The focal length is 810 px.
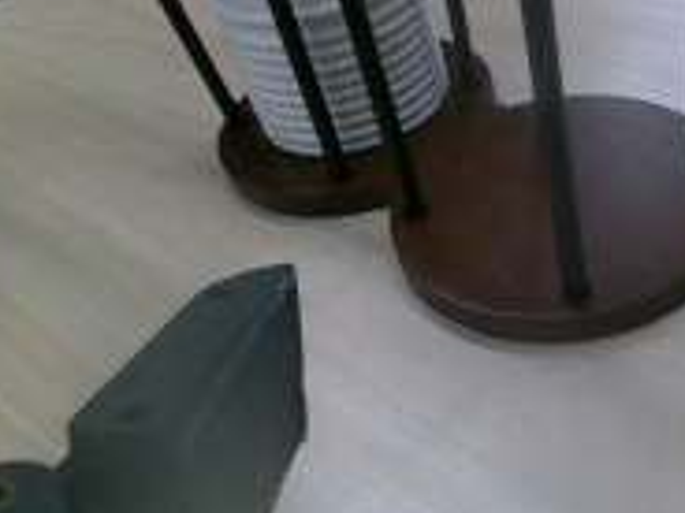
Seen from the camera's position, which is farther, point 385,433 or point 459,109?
point 459,109

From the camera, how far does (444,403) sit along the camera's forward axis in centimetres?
20.9

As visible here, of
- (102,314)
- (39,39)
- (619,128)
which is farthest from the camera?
(39,39)

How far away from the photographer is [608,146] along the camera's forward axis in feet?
0.82

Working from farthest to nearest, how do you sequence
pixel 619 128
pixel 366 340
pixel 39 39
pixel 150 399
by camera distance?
pixel 39 39, pixel 619 128, pixel 366 340, pixel 150 399

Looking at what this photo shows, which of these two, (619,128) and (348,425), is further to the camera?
(619,128)

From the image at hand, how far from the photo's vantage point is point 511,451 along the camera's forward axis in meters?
0.19

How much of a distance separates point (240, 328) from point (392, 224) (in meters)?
0.17

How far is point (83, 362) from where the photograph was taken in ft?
0.87

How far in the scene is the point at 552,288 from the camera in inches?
8.39

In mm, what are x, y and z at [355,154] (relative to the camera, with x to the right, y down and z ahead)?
(6, -36, 288)

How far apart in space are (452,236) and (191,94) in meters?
0.19

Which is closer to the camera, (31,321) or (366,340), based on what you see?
(366,340)

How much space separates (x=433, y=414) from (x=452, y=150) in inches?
4.03

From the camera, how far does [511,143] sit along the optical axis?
0.878 feet

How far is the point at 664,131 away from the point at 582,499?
130 mm

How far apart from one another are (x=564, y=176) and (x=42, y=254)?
0.21m

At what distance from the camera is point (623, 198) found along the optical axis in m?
0.23

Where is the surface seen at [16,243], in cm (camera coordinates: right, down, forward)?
(-11.7, -0.5, 32.8)

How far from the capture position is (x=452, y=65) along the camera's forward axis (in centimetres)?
31.7

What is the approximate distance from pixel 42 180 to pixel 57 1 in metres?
0.21

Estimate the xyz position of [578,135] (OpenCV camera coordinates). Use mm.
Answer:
(78, -40, 259)

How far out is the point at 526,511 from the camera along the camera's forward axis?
17.9 centimetres
